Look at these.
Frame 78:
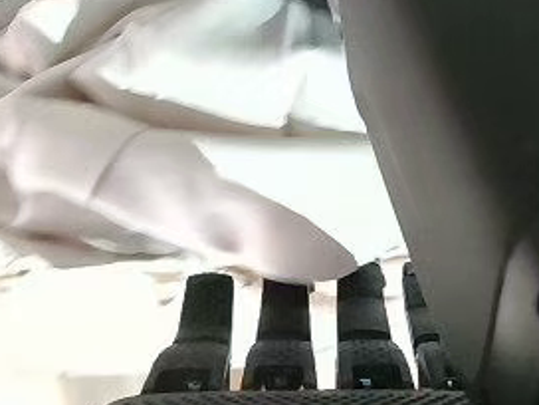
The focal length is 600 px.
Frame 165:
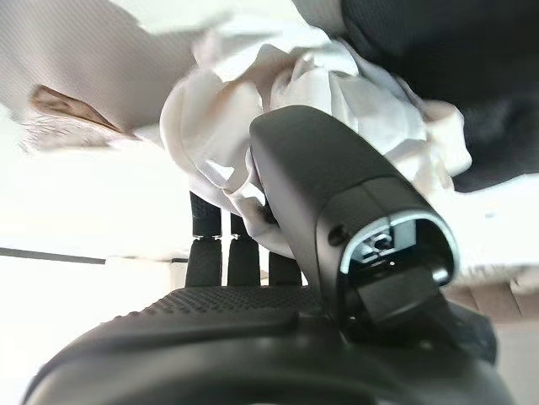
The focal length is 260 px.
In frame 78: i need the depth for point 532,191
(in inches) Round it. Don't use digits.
Two inches.
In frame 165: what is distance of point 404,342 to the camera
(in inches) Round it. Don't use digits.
Two inches.
